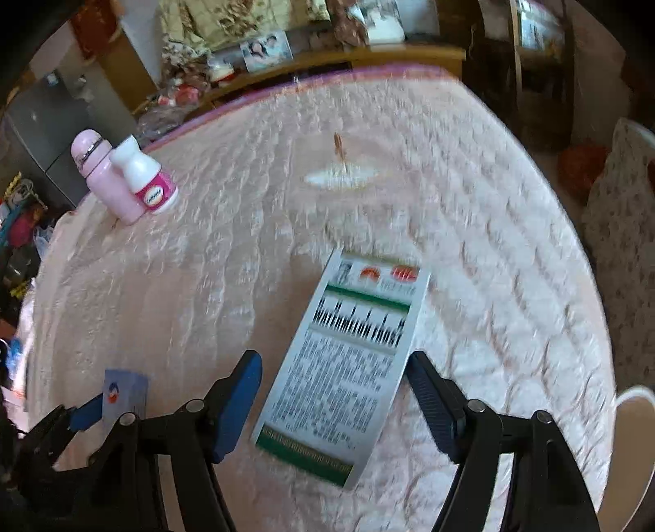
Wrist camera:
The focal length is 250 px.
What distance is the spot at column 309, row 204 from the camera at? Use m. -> approximately 0.190 m
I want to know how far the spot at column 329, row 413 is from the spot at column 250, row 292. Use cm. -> approximately 10.0 cm
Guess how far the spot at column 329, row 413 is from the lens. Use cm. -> approximately 9.3 cm
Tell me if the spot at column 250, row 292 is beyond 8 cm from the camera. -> yes
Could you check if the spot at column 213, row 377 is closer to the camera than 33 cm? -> yes
